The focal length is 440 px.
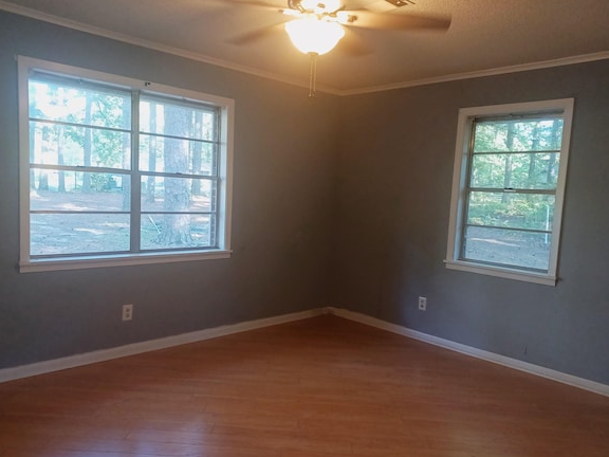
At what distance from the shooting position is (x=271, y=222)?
167 inches

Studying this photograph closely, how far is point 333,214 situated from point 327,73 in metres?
1.49

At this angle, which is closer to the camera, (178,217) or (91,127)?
(91,127)

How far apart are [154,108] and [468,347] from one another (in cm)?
329

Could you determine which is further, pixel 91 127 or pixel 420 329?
pixel 420 329

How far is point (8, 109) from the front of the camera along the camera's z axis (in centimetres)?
273

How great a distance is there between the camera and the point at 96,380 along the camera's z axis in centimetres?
295

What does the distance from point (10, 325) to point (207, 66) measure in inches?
94.8

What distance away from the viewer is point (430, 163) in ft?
13.2

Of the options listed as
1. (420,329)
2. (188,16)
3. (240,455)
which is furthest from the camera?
(420,329)

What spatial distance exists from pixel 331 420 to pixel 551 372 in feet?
6.21

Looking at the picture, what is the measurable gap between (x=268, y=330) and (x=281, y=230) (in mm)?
977

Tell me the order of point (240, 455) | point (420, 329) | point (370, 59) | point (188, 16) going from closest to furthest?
point (240, 455) < point (188, 16) < point (370, 59) < point (420, 329)

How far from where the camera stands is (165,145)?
356 cm

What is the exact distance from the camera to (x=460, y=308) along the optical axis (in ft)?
12.8

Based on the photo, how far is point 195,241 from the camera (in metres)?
3.84

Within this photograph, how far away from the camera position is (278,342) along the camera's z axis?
12.8ft

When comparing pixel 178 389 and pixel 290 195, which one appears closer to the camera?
pixel 178 389

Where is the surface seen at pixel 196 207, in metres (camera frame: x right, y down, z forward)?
(-0.94, -0.18, 3.81)

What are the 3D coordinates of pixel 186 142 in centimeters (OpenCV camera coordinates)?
(-99, -72, 368)

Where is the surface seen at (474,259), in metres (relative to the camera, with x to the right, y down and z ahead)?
(1.48, 0.27, 3.89)

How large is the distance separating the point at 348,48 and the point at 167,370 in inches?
105

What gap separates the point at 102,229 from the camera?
129 inches
